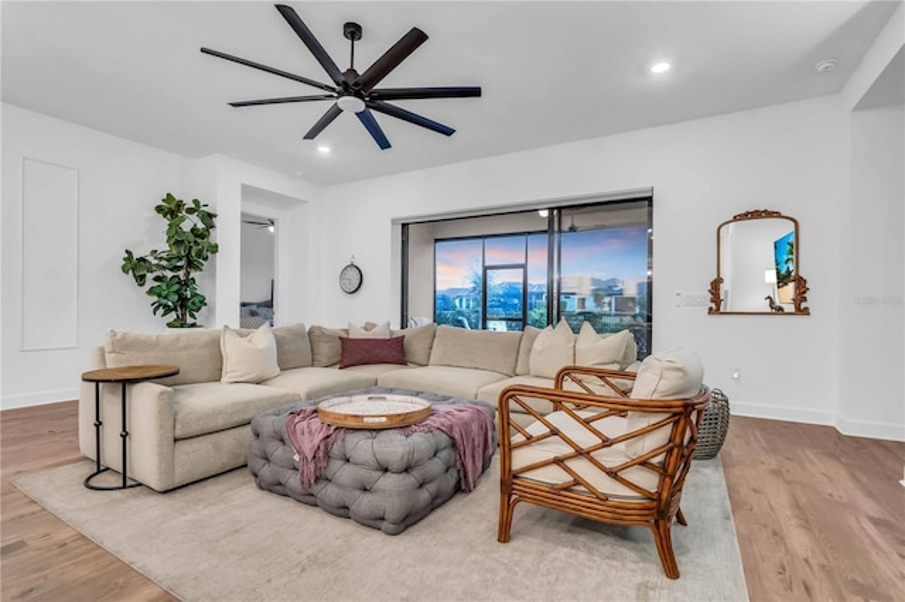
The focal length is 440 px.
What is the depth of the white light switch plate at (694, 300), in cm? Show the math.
Edge pixels: (679, 300), (709, 300)
Actual span ≈ 30.0 cm
Span in the image = 709 - 679 = 30 px
Distance = focal length · actual span / span in the image = 440 · 30.0 / 30 = 440.0 cm
